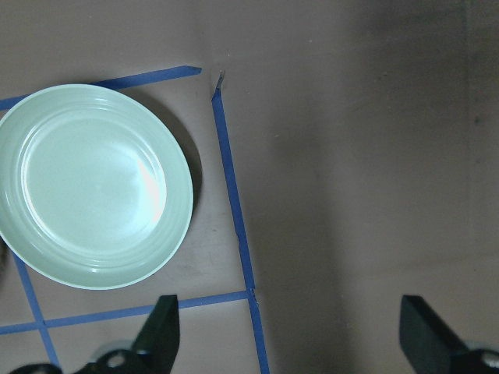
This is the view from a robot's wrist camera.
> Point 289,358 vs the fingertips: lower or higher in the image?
Lower
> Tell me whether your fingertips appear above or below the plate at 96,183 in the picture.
Below
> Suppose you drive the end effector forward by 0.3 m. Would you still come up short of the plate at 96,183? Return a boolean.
False
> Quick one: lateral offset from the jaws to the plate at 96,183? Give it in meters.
0.168 m to the left
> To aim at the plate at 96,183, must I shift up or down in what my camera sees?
Up
